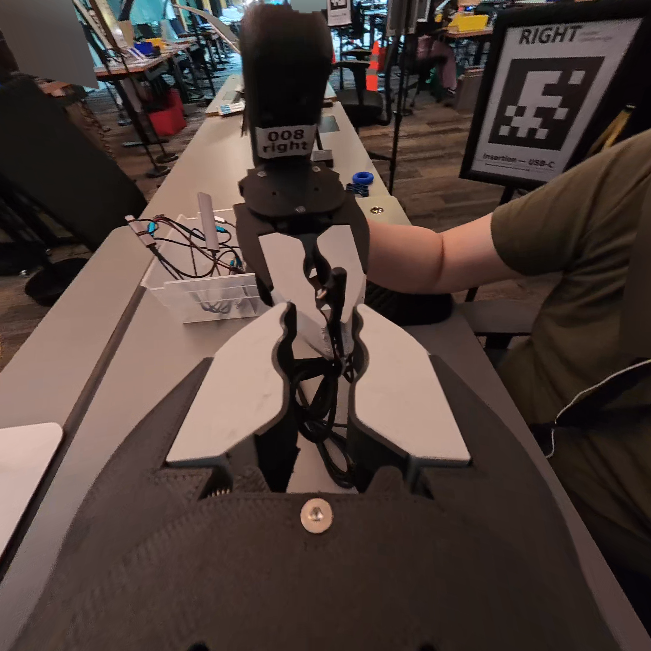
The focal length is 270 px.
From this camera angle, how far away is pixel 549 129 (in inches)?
22.93

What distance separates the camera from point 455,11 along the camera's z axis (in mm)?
3477

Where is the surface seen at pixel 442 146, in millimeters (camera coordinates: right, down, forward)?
(1181, -1805, 2761)

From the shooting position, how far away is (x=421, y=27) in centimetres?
318.3

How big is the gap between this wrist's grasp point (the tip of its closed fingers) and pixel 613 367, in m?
0.337

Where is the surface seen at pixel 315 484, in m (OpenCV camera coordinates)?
(-0.011, 0.178, 0.306)

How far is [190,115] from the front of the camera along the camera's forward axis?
4.314m

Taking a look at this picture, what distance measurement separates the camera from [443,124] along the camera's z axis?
3.180 metres

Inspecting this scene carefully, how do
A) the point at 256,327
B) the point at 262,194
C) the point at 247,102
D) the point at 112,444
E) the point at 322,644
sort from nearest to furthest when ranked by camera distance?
1. the point at 322,644
2. the point at 256,327
3. the point at 247,102
4. the point at 262,194
5. the point at 112,444

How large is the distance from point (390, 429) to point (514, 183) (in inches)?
33.92

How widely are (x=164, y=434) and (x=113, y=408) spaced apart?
1.366 feet

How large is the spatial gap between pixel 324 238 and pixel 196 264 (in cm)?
46.8

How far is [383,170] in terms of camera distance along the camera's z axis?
2482 mm

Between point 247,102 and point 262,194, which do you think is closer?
point 247,102

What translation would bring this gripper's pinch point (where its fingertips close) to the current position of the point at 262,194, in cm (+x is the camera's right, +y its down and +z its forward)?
(-4.3, -8.1, 4.6)

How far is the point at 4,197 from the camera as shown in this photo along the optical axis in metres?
1.748

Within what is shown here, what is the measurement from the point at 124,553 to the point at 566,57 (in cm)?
85.2

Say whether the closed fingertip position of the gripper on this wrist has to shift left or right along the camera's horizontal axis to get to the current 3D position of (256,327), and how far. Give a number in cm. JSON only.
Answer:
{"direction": "left", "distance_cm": 2.7}

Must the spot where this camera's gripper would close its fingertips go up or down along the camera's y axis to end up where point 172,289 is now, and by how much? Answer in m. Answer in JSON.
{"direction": "up", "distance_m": 0.044}

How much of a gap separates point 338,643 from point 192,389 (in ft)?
0.213

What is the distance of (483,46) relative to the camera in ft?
10.773

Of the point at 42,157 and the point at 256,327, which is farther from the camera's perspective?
the point at 42,157

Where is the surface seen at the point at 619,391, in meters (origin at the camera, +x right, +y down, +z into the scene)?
(0.295, 0.066, 0.274)

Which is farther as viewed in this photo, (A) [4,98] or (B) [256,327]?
(A) [4,98]

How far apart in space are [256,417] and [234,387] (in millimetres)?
14

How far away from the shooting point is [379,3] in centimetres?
454.0

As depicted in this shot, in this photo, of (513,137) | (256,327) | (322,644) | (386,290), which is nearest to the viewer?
(322,644)
